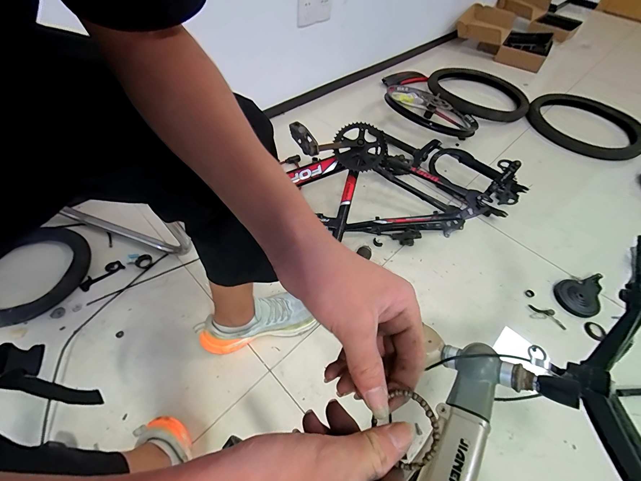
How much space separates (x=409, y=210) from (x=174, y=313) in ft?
2.50

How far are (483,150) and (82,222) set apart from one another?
155.4 centimetres

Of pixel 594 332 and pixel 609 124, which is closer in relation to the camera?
pixel 594 332

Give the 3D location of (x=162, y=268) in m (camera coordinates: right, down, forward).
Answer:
(-0.428, 0.077, 0.778)

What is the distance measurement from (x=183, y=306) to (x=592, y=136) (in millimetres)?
1923

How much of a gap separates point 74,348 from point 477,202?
3.434 ft

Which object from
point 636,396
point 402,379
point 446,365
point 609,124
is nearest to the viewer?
point 402,379

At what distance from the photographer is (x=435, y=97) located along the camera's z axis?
1.22m

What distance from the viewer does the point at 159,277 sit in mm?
764

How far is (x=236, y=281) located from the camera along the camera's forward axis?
453 mm

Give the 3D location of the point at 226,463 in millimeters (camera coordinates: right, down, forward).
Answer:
(-41, 97, 125)

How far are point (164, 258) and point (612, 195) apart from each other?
5.253 feet

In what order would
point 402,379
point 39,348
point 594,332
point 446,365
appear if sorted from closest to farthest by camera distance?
point 402,379, point 39,348, point 446,365, point 594,332

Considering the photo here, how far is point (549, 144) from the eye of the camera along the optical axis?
1.28 meters

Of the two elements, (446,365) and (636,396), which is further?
(636,396)

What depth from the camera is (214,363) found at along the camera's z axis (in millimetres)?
647

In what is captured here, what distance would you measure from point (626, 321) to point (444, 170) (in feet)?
2.45

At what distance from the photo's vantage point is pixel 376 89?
141.8 cm

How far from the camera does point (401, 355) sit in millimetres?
190

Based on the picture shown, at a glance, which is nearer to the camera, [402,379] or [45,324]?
[402,379]

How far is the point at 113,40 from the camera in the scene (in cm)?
22.3

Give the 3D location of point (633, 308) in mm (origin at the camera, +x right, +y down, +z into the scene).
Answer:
(488, 106, 448)

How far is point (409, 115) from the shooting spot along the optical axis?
1110 mm
